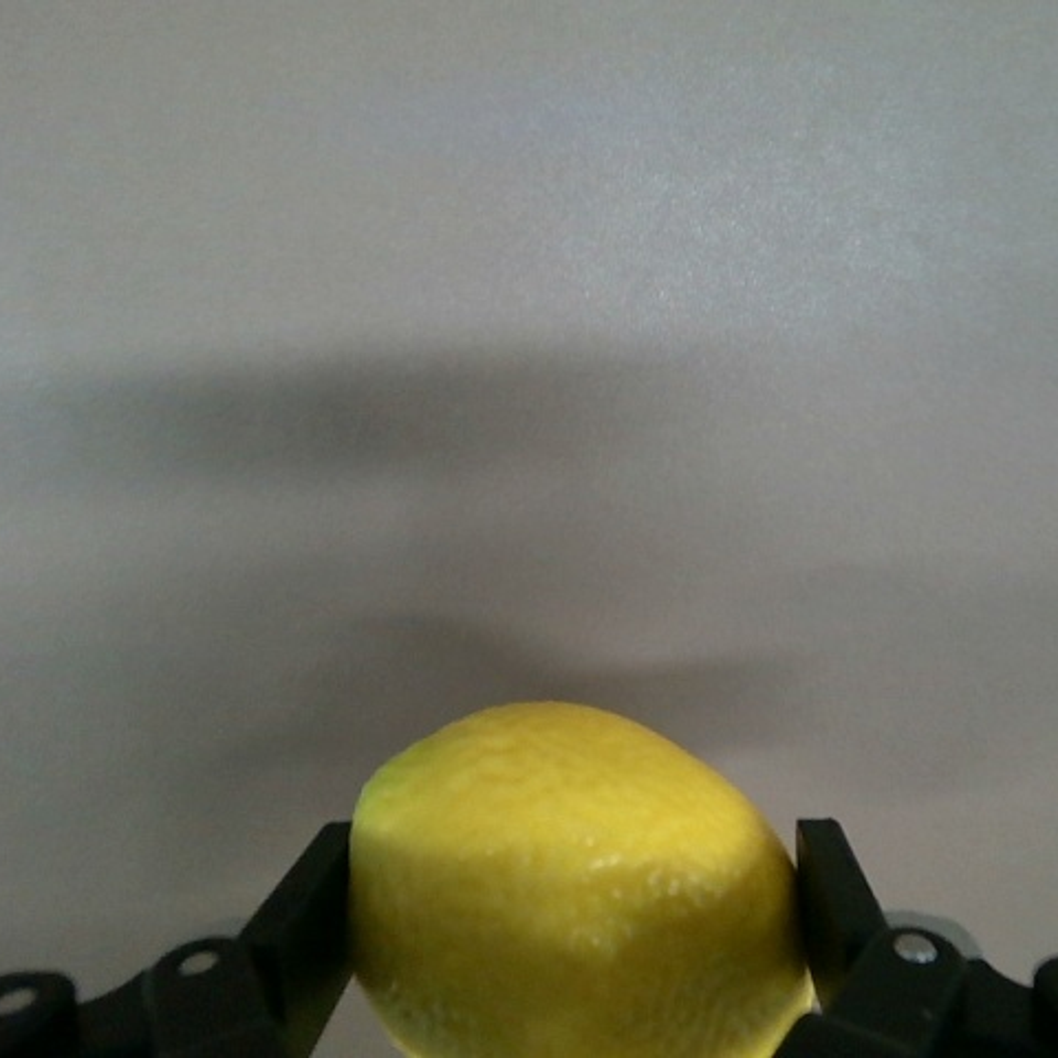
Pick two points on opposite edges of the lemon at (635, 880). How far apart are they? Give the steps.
Physical size ≈ 7.1 cm
Opposite edges: (351, 880), (792, 880)
Apparent size = 792 − 351 = 441 px
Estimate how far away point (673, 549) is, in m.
0.217
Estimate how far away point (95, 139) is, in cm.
18.9
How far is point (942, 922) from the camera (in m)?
0.143
